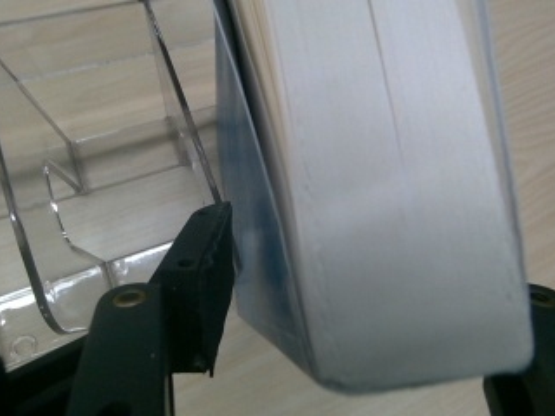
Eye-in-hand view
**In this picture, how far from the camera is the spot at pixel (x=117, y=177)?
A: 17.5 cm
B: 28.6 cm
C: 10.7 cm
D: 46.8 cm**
B

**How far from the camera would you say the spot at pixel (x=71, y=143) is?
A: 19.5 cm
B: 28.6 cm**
B

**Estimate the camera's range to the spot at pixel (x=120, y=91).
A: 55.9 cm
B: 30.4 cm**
B

